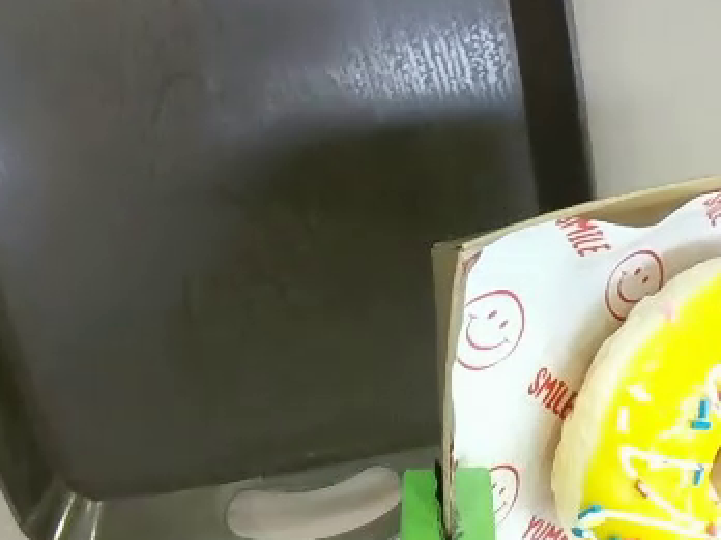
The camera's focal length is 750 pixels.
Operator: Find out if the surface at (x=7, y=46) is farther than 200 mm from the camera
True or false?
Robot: true
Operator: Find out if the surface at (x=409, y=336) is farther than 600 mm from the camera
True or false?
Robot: false
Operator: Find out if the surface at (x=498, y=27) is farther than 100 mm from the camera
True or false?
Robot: true
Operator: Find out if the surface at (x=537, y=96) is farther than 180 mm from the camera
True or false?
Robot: true
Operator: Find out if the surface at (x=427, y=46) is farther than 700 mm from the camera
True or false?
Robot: false
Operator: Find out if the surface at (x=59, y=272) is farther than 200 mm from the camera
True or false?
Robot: true
